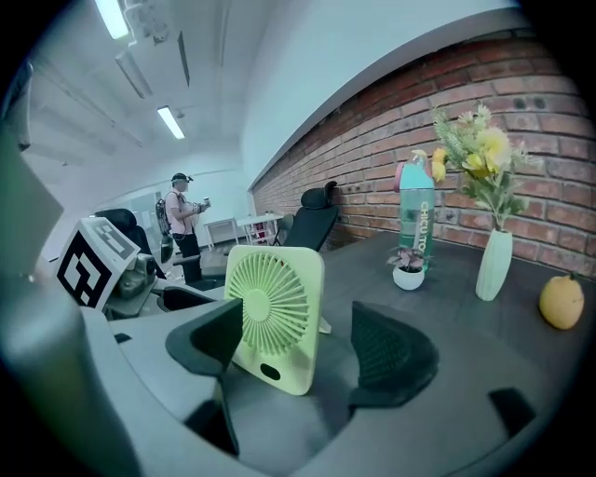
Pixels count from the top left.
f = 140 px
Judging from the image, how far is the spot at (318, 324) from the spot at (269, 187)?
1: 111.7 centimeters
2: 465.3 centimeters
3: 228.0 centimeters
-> 3: 228.0 centimeters
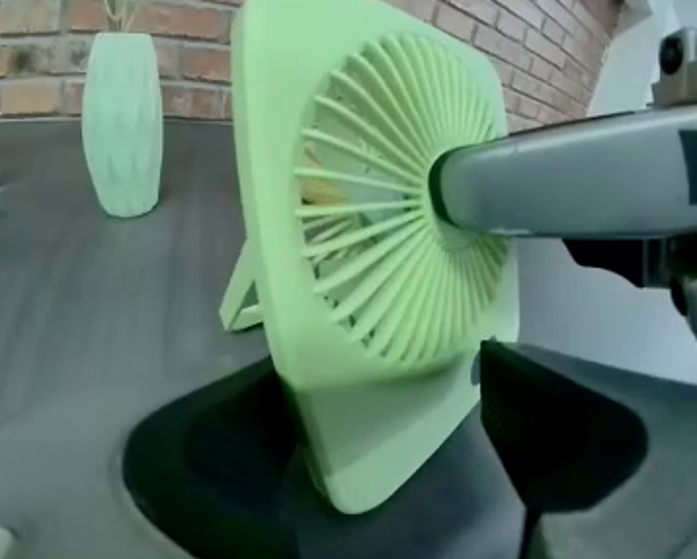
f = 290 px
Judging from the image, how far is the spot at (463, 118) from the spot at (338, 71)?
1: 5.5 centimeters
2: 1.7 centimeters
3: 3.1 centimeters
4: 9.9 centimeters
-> 1: 5.5 centimeters
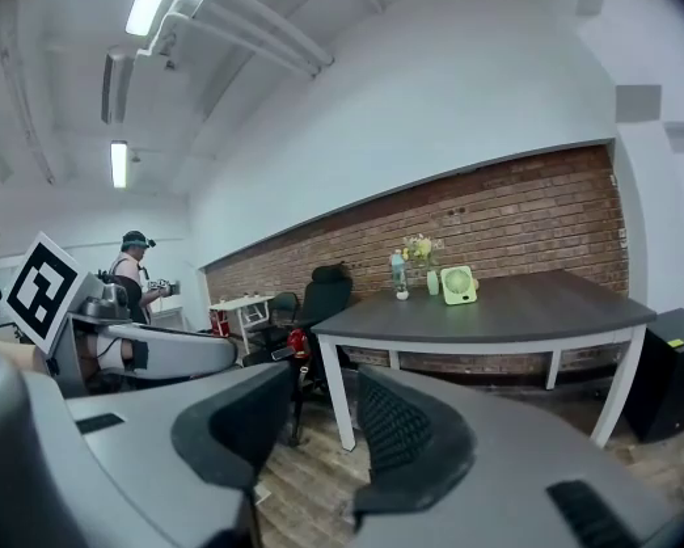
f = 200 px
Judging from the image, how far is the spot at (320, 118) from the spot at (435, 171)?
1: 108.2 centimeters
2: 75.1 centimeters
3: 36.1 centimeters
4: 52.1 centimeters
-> 1: 108.2 centimeters
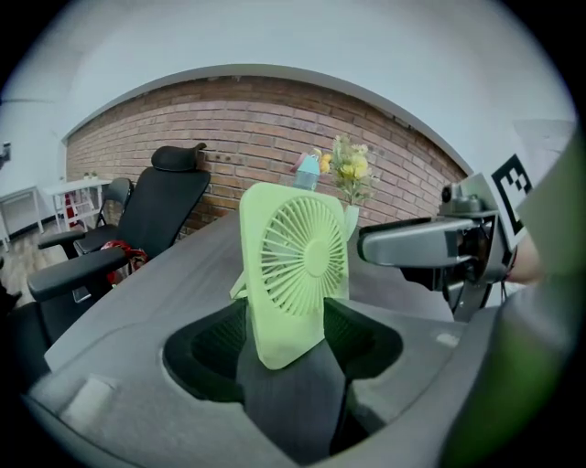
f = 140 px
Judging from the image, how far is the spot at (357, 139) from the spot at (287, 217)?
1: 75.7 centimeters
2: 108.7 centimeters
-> 1: 75.7 centimeters
